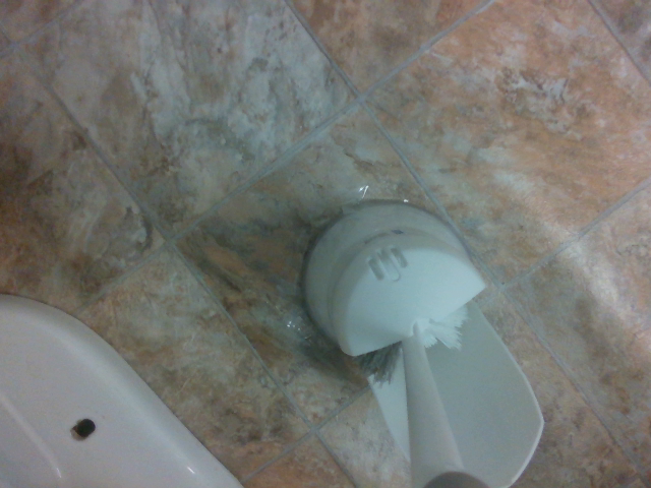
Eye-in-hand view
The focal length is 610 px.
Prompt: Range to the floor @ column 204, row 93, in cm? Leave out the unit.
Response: 40.5

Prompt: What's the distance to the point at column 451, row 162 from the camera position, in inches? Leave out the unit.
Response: 16.4

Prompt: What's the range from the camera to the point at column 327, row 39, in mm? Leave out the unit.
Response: 406

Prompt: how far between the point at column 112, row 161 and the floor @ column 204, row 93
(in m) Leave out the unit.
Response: 0.075

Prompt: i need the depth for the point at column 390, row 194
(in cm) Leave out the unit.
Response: 41.7

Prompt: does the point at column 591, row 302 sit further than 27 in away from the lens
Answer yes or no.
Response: no

